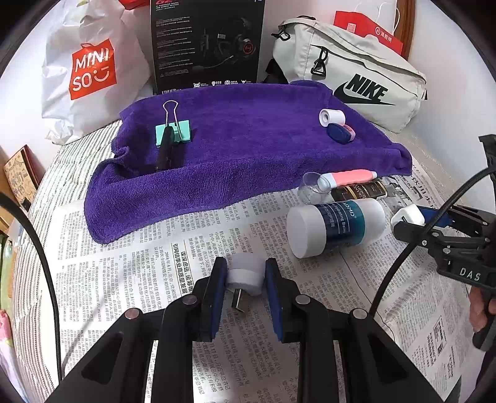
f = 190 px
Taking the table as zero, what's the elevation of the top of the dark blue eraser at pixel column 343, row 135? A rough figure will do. The top of the dark blue eraser at pixel column 343, row 135 is 0.03 m above the table.
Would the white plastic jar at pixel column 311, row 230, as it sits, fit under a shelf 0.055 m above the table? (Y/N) Y.
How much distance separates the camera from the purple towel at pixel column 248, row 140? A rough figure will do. Looking through the camera, the purple towel at pixel column 248, row 140 is about 0.21 m away.
